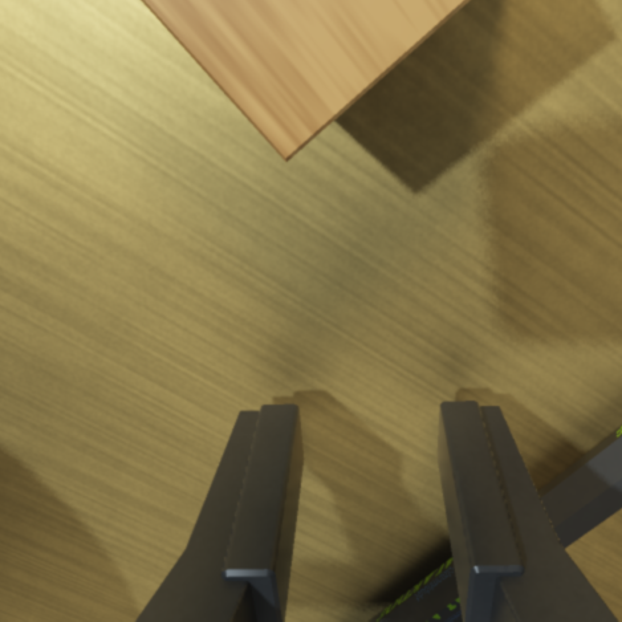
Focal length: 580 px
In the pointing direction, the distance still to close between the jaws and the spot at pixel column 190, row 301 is 1.0 cm.
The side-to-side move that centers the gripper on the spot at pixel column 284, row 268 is 1.4 cm to the left.
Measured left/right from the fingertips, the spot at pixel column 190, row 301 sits 3.0 cm to the left.
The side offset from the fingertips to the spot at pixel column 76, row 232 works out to 4.6 cm to the left.
